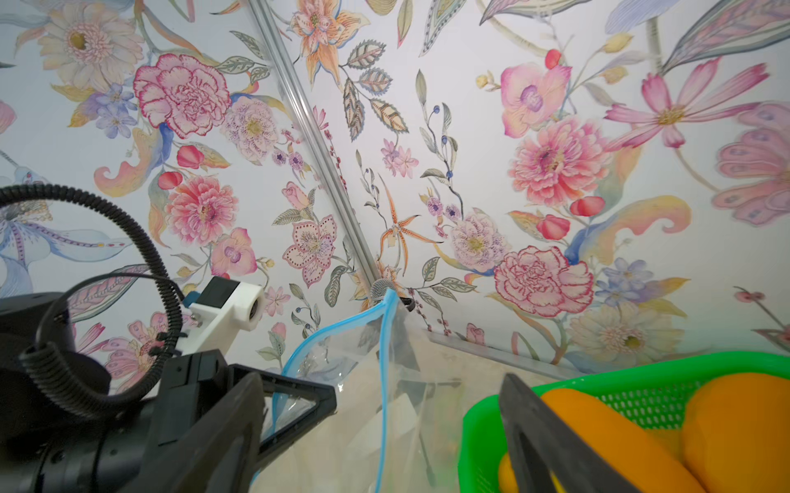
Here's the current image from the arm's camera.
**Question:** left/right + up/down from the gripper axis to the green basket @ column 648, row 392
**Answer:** You'd move 12.1 in to the right and 8.3 in down.

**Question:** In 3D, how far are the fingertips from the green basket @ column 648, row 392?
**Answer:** Something like 15.8 in.

